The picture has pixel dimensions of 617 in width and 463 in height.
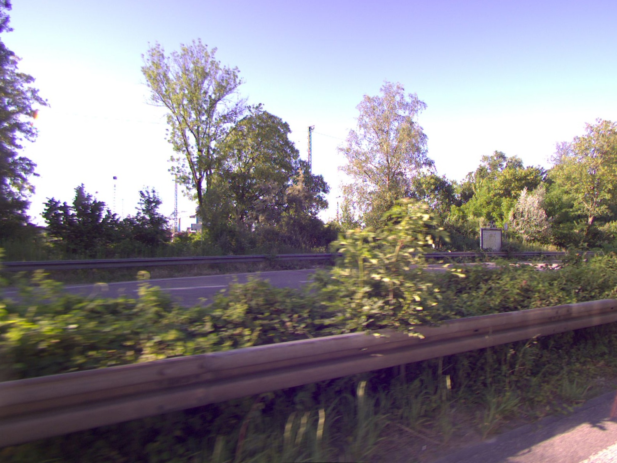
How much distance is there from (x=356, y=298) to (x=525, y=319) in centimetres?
222

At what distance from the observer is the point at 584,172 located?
3598 centimetres

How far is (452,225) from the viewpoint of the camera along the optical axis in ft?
108

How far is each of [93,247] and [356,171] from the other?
17.8 metres

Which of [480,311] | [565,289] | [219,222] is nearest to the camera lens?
[480,311]

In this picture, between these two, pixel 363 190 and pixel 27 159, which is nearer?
pixel 363 190

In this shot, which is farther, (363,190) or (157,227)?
(363,190)

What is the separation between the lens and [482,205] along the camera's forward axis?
155 feet

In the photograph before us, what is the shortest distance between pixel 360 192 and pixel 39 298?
20188 mm

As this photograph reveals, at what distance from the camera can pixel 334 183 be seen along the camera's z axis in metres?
29.8

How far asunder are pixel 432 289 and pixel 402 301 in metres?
0.60

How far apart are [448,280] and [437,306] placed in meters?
1.13

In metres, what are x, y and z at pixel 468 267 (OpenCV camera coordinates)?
(2.06, 0.44, 4.76)

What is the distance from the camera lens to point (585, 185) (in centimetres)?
3743

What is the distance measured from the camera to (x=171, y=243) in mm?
18704

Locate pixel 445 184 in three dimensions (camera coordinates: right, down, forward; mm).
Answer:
(19774, -6462, 53640)

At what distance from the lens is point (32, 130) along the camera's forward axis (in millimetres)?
33467

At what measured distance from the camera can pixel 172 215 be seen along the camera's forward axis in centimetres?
1923

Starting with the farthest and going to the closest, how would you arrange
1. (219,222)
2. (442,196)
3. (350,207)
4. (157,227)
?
1. (442,196)
2. (350,207)
3. (219,222)
4. (157,227)

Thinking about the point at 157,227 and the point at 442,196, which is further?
the point at 442,196

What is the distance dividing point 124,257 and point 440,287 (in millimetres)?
14776

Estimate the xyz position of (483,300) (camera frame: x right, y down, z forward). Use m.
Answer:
(1.93, 0.73, 4.08)

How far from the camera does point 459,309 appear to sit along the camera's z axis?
12.4ft
